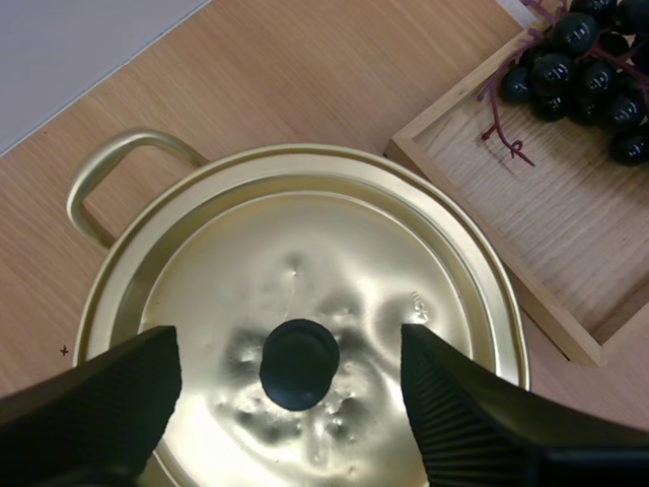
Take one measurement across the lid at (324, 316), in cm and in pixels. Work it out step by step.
Actual span ~ 16.6 cm
Endpoints: (83, 316), (518, 316)
Apparent span = 518 - 83 = 435 px
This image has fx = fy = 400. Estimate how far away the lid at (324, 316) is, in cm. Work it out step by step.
Distance = focal length * actual span / apparent span = 400 * 16.6 / 435 = 15.3 cm
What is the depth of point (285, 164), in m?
0.157
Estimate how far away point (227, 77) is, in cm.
24.0
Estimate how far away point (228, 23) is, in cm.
24.5
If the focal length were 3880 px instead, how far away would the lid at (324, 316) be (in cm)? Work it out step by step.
Distance = focal length * actual span / apparent span = 3880 * 16.6 / 435 = 148.1 cm
